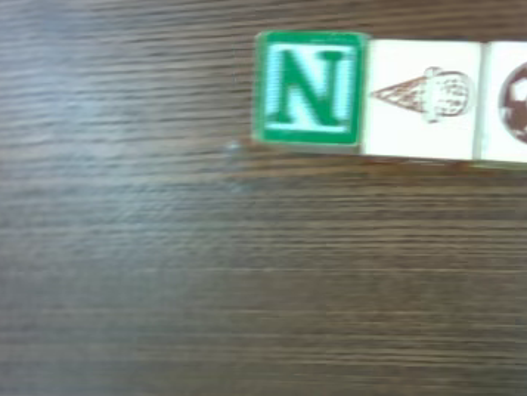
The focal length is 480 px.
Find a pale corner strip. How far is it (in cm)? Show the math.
Pixel: (492, 105)
Opposite edges: (426, 158), (432, 42)
Size in pixels = √((432 − 426)² + (158 − 42)²) = 116 px
True size ≈ 3.0 cm
Distance from the camera = focal length × true size ÷ size in pixels = 480 × 3.0 ÷ 116 = 12.4 cm
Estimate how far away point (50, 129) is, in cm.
17.2
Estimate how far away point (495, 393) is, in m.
0.164
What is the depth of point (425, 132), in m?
0.127
